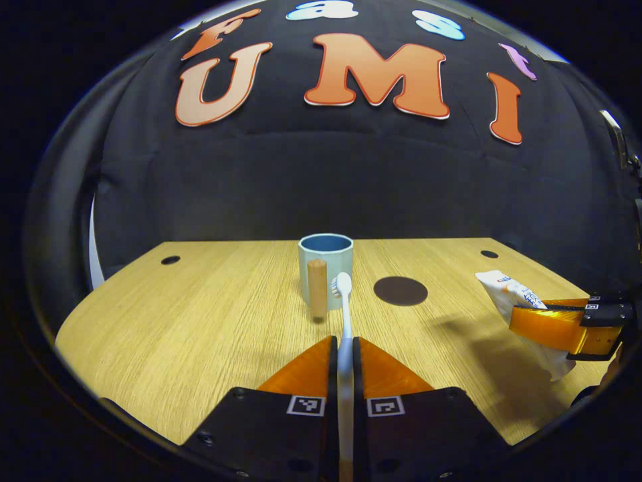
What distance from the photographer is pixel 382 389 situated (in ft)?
0.235

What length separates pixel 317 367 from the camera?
97 mm

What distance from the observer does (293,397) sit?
64mm

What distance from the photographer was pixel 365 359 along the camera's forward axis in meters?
0.105

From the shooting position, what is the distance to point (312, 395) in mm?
71

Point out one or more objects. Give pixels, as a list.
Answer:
- desktop (193, 321)
- toothpaste (517, 301)

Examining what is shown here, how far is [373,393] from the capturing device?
0.070m

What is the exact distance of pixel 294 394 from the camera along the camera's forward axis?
72mm

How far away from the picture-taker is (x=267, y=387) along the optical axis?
79mm
